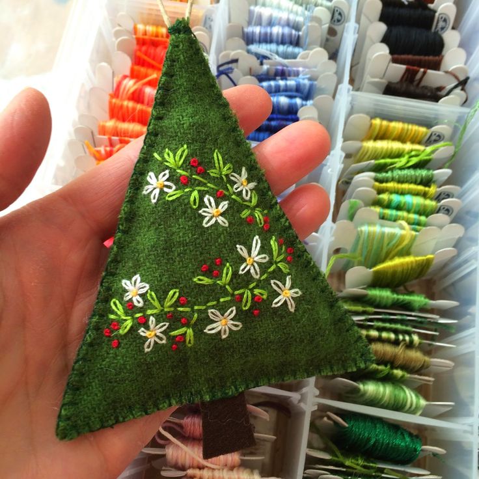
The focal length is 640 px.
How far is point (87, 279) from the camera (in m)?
0.178
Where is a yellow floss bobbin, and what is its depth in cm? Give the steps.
Location: (396, 131)
Edge pixels: (369, 129), (427, 133)
Apparent size = sqrt((427 - 369)^2 + (133 - 129)^2) = 58 px
Real size ≈ 2.1 cm
Distance from the camera = focal length * real size / apparent size = 640 * 2.1 / 58 = 23.2 cm
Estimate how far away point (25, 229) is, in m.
0.171
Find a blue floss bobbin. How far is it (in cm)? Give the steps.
Location: (291, 86)
Edge pixels: (260, 84), (315, 88)
Apparent size = sqrt((315 - 260)^2 + (88 - 84)^2) = 55 px
Real size ≈ 2.0 cm
Distance from the camera = focal length * real size / apparent size = 640 * 2.0 / 55 = 23.3 cm
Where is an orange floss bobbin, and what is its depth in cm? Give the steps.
Location: (121, 129)
Edge pixels: (98, 127), (146, 131)
Apparent size = sqrt((146 - 98)^2 + (131 - 127)^2) = 48 px
Real size ≈ 1.7 cm
Distance from the camera = focal length * real size / apparent size = 640 * 1.7 / 48 = 22.7 cm
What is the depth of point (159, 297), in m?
0.163
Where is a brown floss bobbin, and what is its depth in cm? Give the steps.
Location: (400, 356)
Edge pixels: (371, 348), (430, 364)
Apparent size = sqrt((430 - 371)^2 + (364 - 348)^2) = 61 px
Real size ≈ 2.0 cm
Distance from the camera = focal length * real size / apparent size = 640 * 2.0 / 61 = 21.0 cm
